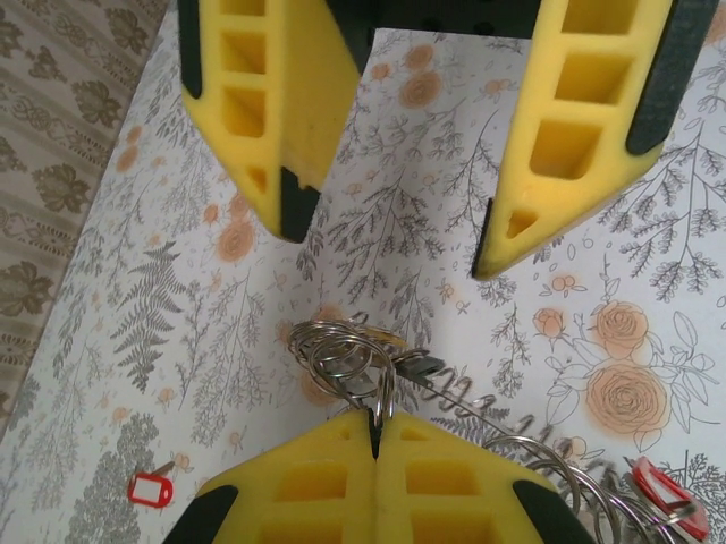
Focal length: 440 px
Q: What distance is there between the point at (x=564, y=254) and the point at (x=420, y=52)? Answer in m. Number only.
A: 0.243
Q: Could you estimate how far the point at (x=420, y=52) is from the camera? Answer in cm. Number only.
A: 40.8
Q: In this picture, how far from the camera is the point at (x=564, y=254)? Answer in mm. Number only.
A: 284
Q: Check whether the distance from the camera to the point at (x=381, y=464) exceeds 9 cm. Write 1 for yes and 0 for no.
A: 0
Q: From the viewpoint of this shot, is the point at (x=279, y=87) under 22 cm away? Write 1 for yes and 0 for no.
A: 1
